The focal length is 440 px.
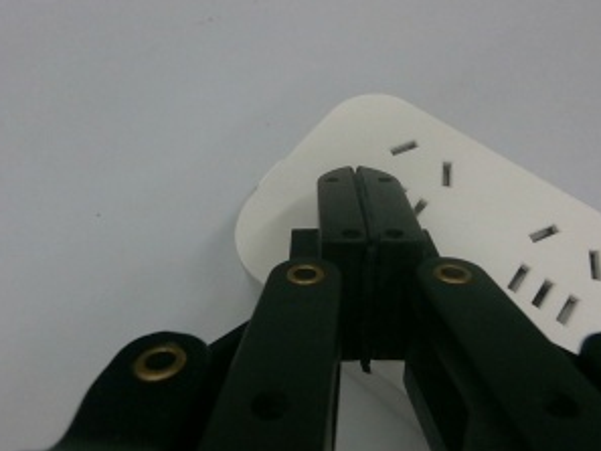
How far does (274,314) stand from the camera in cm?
6.5

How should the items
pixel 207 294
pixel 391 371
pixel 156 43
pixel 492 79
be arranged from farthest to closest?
1. pixel 156 43
2. pixel 492 79
3. pixel 207 294
4. pixel 391 371

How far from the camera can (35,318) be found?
141mm

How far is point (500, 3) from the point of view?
0.598 ft

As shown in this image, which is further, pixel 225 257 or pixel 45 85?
pixel 45 85

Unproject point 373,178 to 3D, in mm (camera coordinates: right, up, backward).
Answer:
(17, 11, -104)

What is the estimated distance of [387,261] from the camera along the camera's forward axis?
80 mm

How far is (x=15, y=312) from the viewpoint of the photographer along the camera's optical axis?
0.142 meters

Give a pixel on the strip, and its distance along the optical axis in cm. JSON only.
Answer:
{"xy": [502, 235], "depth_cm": 10.9}

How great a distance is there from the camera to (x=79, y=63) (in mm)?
185

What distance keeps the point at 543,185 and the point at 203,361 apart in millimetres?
98

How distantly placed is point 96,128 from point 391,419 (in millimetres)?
146

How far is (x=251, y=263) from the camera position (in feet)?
0.366

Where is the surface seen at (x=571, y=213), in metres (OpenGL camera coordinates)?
(0.070, 0.003, -0.109)

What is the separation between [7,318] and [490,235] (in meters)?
0.146

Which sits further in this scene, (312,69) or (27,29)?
(27,29)

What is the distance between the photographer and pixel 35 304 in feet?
0.470
